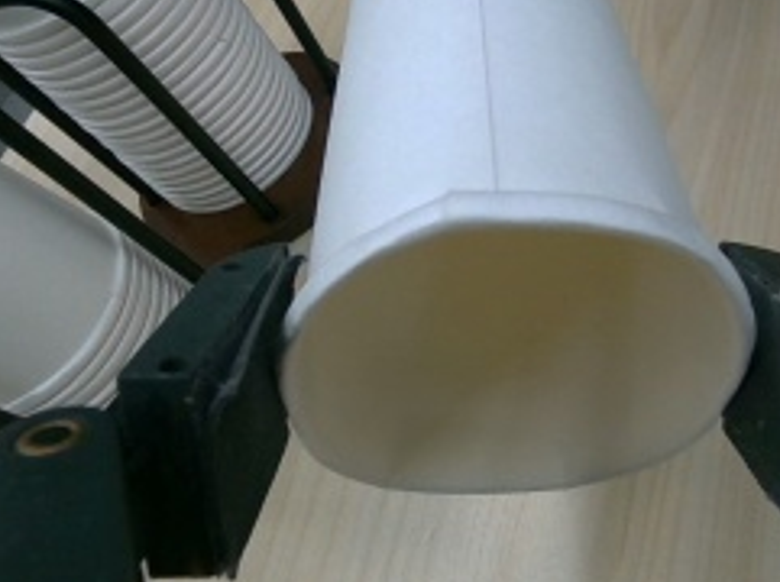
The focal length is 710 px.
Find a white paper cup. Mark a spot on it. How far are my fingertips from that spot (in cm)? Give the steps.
Where the fingertips would meet: pixel (506, 286), depth ≈ 11.4 cm
White paper cup: pixel (519, 315), depth ≈ 7.7 cm
Forward = object depth − fingertip depth = 7.7 − 11.4 = -3.7 cm
Right of the fingertips ≈ -0.2 cm
Down from the fingertips ≈ 0.1 cm
Distance = √(forward² + right² + down²) = √((-3.7)² + (-0.2)² + 0.1²) = 3.7 cm
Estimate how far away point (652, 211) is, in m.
0.072
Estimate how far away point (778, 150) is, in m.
0.228
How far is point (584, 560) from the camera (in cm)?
18.3
